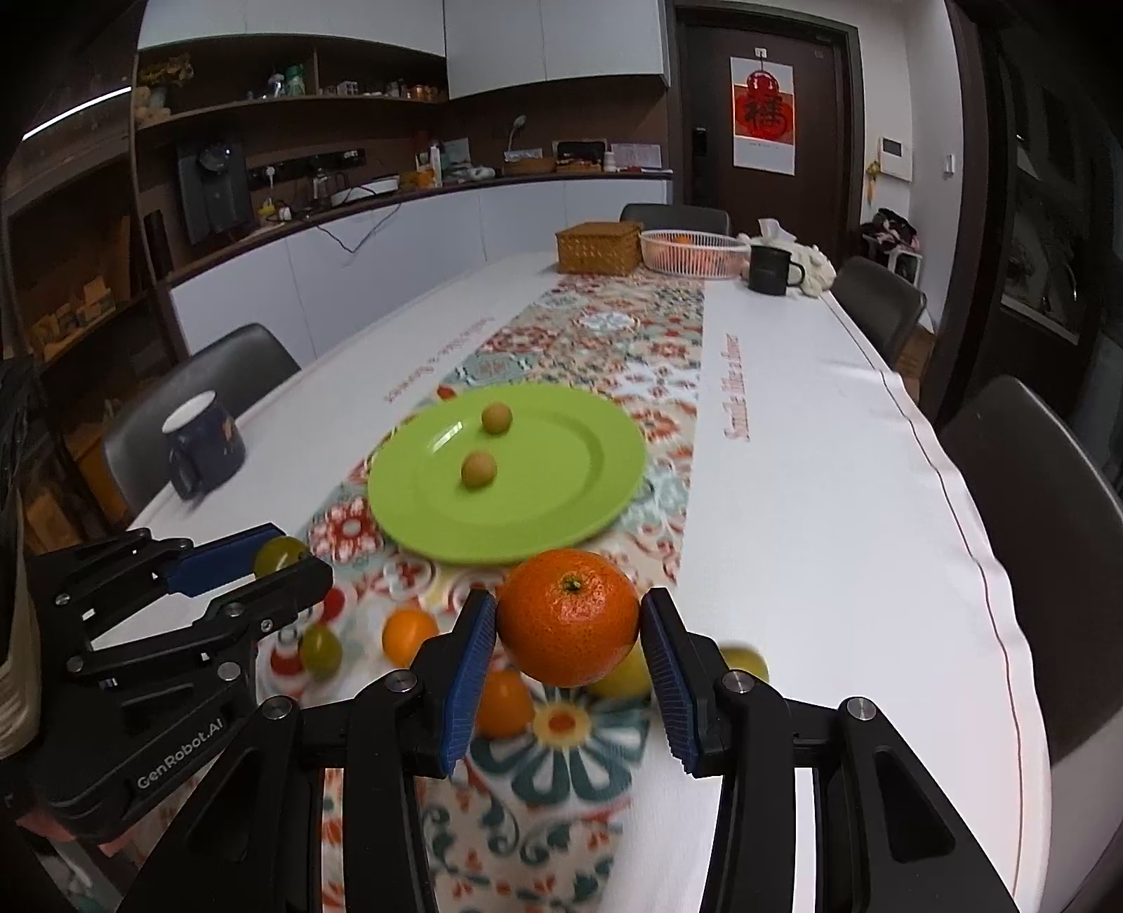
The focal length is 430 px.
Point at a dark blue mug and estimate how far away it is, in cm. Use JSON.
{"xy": [204, 442], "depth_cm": 33.2}
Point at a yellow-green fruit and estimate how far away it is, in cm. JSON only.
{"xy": [629, 680], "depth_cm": 18.0}
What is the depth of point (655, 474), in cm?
33.8
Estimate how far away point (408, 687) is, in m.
0.071
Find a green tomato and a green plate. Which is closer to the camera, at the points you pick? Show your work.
Green tomato: at (278, 553), depth ≈ 14.1 cm
Green plate: at (570, 454), depth ≈ 35.2 cm
Depths: 14.1 < 35.2
Answer: green tomato
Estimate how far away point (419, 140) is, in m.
1.693
